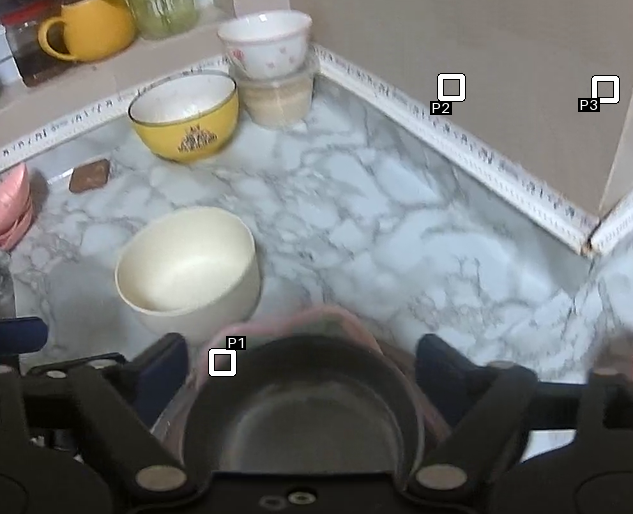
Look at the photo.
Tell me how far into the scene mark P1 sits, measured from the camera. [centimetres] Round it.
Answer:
27
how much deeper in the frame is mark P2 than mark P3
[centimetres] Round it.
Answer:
14
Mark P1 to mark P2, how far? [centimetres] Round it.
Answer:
30
